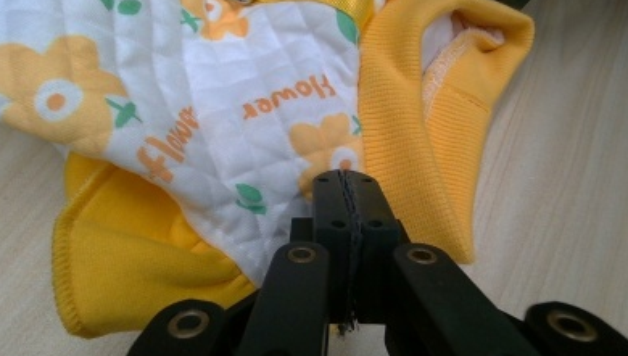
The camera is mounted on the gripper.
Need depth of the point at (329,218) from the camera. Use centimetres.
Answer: 8.0 centimetres.
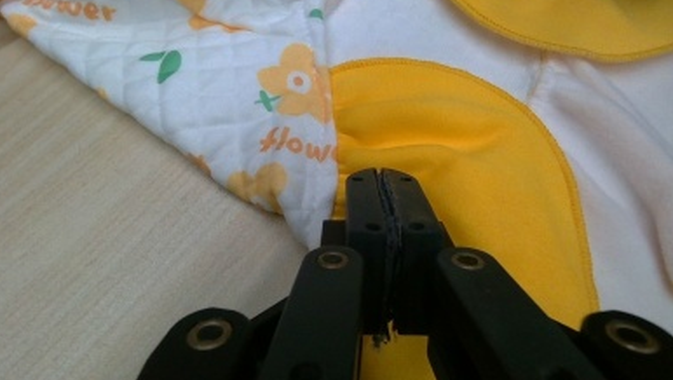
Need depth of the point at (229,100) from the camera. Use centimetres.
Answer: 10.8 centimetres.
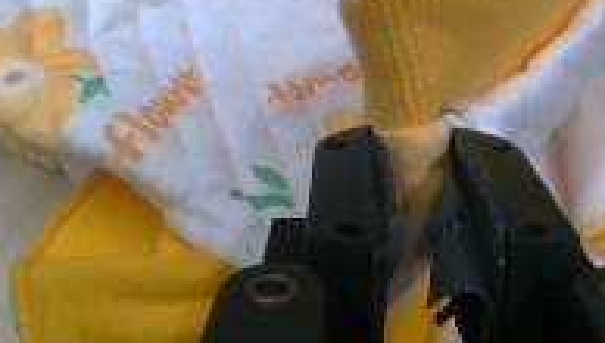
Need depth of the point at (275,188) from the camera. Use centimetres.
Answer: 13.1 centimetres.
